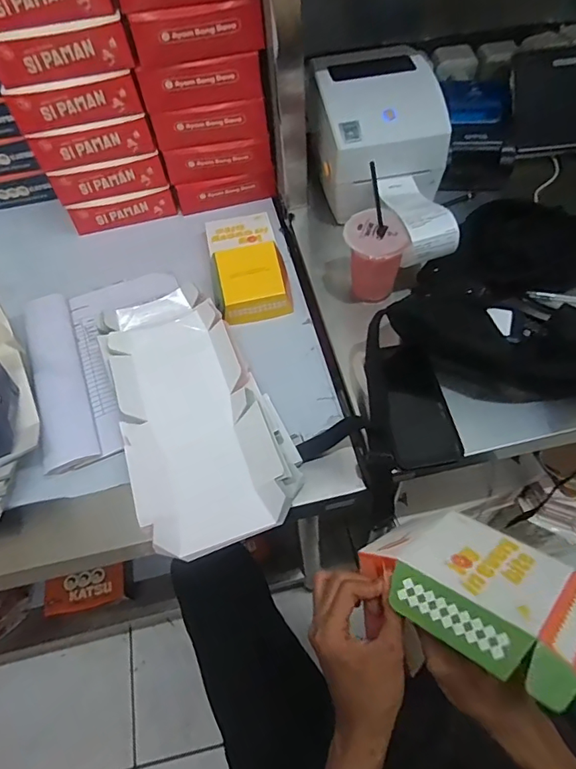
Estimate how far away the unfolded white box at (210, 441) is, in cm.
62.1
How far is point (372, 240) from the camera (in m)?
0.627
